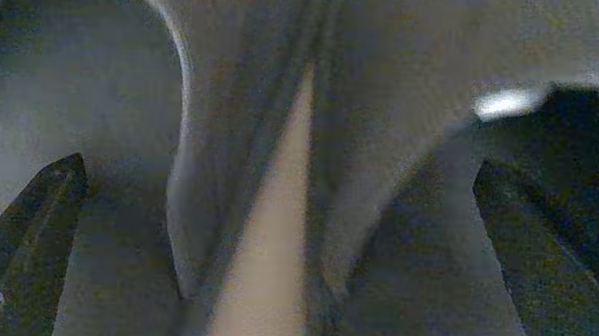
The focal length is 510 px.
Depth estimate for the spot at pixel (x=50, y=145), please. Give it in centimeters. Round it. Write numbers in words.
Fourteen centimetres
Depth estimate for the spot at pixel (x=137, y=231), please. Give it in centimeters. Round it. Write numbers in words.
Fourteen centimetres
Depth estimate for the spot at pixel (x=108, y=186), please. Give it in centimeters. Round it. Write numbers in words.
Fourteen centimetres
Depth estimate for the spot at pixel (x=112, y=118), please. Give it in centimeters. Round it. Write numbers in words.
Fourteen centimetres
Depth estimate for the spot at pixel (x=18, y=144), please. Give it in centimeters. Round it. Write numbers in words.
Thirteen centimetres
Depth estimate for the spot at pixel (x=156, y=239), please. Give it in centimeters. Round it. Write numbers in words.
Fourteen centimetres
